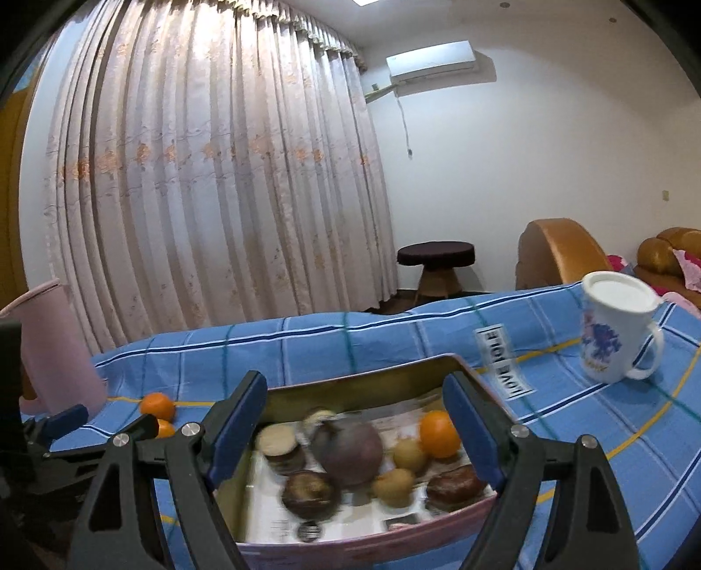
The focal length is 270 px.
Query: Is the surface at 283,294 more remote from the camera than the surface at 333,214? Return a boolean.
Result: false
Query: Tell me which of the surface at 420,397 and the surface at 531,108 sits nearer to the lens.
Result: the surface at 420,397
Query: Is the surface at 453,202 more than 1 m from where the picture was taken? Return a boolean.
Result: true
Query: Find the depth of the surface at 297,147.
Result: approximately 1.43 m
Query: I want to know how far the surface at 283,294 is from the surface at 531,108.
Result: approximately 2.50 m
Query: How much distance separates the camera from the surface at 348,205?
Result: approximately 1.94 m
Query: Now find how far the surface at 420,397 is from the surface at 348,205.
Result: approximately 1.88 m
